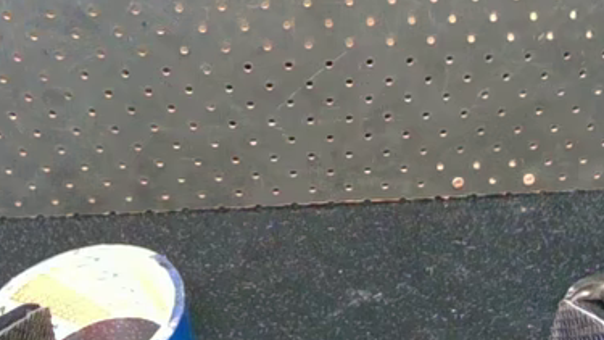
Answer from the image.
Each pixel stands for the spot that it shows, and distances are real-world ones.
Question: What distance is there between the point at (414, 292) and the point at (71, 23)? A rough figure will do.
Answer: It comes to 26 cm.

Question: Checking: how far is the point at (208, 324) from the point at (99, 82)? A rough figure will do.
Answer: They're about 17 cm apart.

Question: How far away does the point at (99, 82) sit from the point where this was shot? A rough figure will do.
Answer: Estimated at 33 cm.

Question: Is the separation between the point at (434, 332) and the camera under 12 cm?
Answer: no

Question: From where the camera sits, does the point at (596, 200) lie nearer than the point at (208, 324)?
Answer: no

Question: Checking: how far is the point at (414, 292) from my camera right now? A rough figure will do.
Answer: About 30 cm.

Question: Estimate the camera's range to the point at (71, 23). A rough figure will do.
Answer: The camera is 32 cm from the point at (71, 23).

